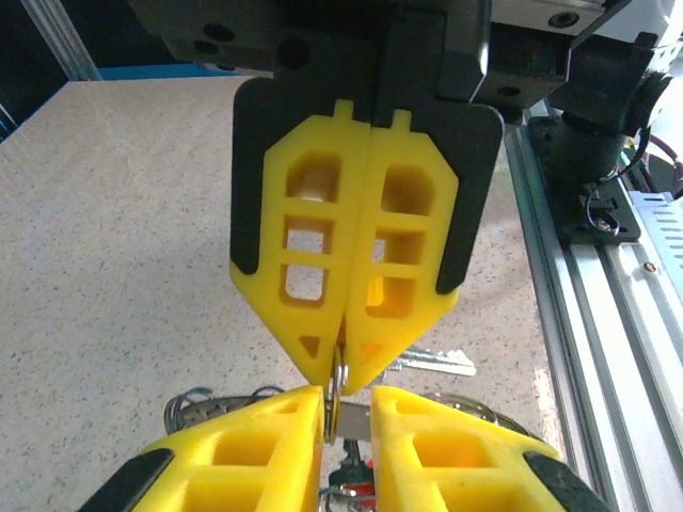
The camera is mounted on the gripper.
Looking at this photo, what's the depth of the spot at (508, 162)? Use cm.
About 46.3 cm from the camera.
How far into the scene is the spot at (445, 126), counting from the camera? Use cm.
I'd say 8.0 cm.
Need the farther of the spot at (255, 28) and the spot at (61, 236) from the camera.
The spot at (61, 236), it's more distant.
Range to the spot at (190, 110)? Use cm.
Estimated at 60.9 cm.
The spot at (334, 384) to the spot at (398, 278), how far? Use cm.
They're about 2.9 cm apart.
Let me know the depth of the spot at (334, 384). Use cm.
Maybe 9.7 cm.
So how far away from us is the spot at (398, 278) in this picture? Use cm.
The depth is 9.7 cm.
